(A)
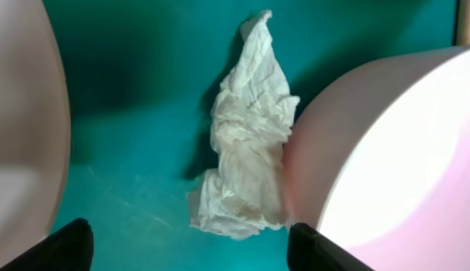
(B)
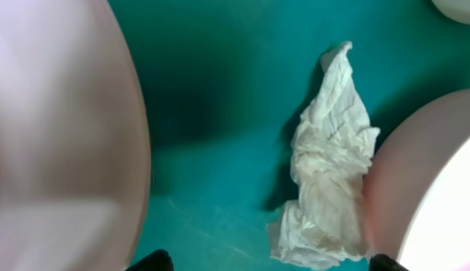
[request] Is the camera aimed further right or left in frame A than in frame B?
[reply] right
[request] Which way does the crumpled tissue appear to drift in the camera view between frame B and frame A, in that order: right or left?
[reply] left
